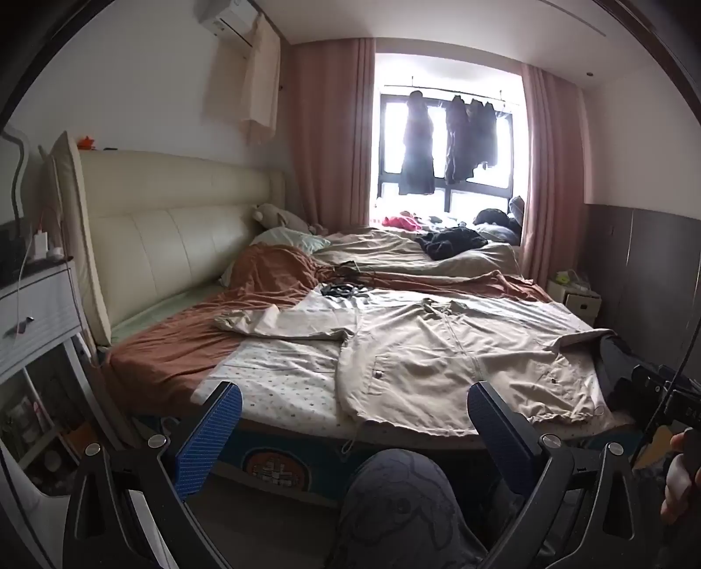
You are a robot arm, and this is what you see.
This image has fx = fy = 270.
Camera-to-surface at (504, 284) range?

125 cm.

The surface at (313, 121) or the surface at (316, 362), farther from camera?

The surface at (313, 121).

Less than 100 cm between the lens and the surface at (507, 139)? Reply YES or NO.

NO.

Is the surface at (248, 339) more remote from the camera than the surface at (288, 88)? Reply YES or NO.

NO.

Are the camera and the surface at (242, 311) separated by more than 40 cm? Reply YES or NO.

YES.

